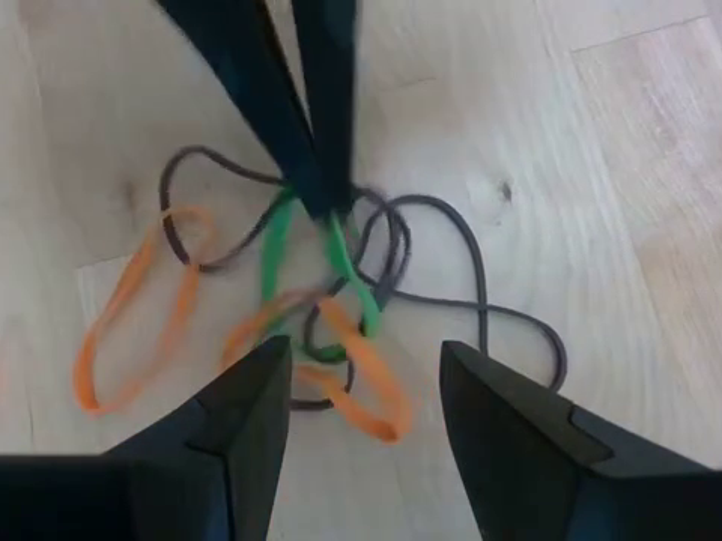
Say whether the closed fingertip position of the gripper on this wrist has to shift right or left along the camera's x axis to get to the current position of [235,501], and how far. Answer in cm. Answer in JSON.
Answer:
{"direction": "left", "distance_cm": 1.8}

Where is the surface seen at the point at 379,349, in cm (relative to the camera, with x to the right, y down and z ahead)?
(0.6, 2.6, 16.2)

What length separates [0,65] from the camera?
0.565 feet

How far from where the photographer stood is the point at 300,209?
166 mm

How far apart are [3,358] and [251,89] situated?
140 mm

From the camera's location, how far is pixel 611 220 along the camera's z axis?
16.7cm

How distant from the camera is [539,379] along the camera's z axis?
0.162 meters

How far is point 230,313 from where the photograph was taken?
0.163 metres

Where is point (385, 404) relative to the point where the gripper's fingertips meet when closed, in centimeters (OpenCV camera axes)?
(0.6, 2.5, 4.9)

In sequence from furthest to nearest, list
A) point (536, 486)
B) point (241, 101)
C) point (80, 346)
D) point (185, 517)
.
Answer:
point (80, 346) → point (241, 101) → point (536, 486) → point (185, 517)

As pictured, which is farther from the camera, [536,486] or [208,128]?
[208,128]

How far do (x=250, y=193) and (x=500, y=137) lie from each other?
0.287 feet

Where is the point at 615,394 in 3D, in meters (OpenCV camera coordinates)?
(0.081, 0.040, 0.161)

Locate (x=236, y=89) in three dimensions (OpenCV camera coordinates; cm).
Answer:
(-2.5, -3.7, 9.7)

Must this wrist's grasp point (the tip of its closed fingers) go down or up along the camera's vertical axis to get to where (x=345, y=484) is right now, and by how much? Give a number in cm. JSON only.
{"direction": "down", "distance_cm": 5.1}

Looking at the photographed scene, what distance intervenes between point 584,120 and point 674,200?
0.039m

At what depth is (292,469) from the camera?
6.24 inches

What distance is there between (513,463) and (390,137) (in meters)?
0.121

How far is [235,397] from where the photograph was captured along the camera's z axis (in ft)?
0.240

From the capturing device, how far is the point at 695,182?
0.168 m

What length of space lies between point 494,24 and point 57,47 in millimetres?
159

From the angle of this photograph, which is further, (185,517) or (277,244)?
(277,244)

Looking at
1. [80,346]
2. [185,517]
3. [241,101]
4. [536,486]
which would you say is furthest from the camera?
[80,346]

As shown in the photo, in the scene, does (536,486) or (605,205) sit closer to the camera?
(536,486)

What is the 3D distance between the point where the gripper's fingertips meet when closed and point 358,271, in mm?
58

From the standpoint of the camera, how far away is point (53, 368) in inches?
6.36

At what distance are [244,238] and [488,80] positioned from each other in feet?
0.328
